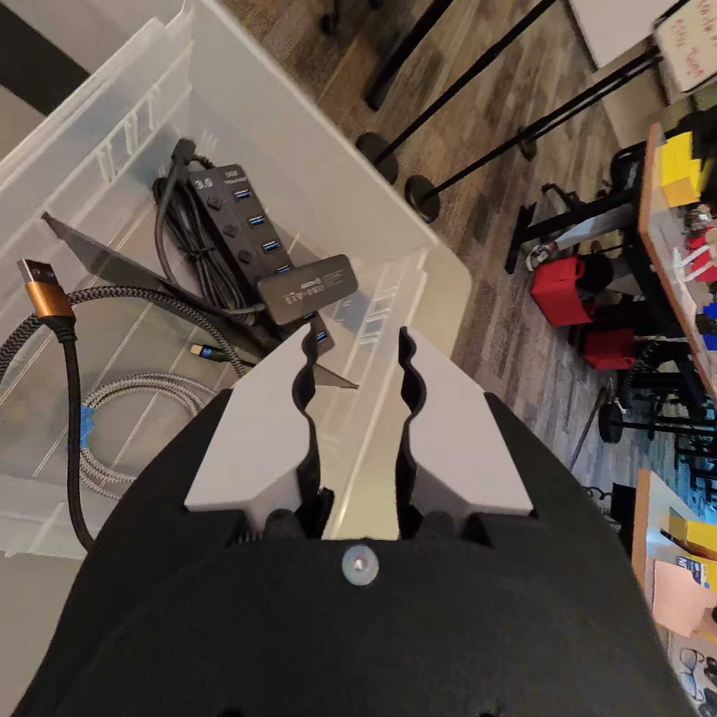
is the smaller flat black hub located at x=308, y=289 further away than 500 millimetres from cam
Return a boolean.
False

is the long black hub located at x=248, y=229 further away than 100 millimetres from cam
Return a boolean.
True

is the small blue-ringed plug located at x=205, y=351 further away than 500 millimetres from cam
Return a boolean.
False

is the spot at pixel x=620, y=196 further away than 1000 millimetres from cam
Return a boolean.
True

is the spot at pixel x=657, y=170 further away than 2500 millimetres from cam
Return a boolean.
False

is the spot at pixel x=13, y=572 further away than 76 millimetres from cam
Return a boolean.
True

